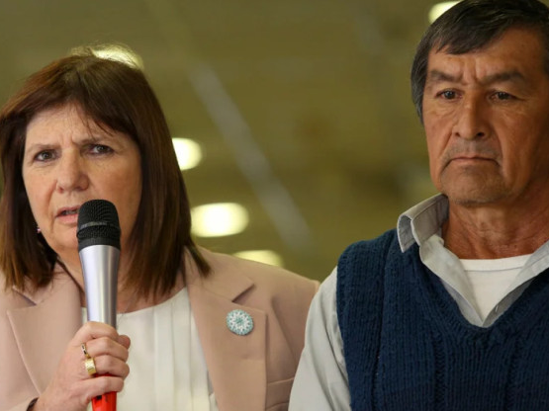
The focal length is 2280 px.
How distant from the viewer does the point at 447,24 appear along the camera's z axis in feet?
16.1

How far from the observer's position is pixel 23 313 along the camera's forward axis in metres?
5.25

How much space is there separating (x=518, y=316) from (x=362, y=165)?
7.91 m

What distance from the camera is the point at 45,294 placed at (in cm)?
534

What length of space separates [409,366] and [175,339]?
2.79ft

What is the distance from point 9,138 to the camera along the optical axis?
5378mm

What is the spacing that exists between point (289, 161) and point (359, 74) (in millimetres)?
1033

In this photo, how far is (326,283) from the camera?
5002 millimetres

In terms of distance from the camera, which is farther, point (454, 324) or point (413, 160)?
point (413, 160)

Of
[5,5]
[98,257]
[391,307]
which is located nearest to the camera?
[98,257]

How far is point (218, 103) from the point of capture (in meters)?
11.7

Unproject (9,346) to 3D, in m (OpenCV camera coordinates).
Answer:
(-0.60, 0.32, 5.14)

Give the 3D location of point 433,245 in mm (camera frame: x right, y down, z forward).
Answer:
(341, 86, 4896)

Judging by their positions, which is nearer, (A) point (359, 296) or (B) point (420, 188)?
(A) point (359, 296)

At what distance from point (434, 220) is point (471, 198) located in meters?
0.34

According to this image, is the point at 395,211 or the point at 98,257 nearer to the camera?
the point at 98,257

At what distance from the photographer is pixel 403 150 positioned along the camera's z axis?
12080mm

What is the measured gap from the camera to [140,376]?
5.20 m

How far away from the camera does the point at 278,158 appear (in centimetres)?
1221

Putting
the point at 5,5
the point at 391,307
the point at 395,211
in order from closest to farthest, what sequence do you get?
the point at 391,307
the point at 5,5
the point at 395,211

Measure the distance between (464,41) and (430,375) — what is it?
2.42ft

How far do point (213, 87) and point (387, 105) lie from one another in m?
0.90

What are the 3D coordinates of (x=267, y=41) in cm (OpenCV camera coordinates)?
(-3, -79, 1095)
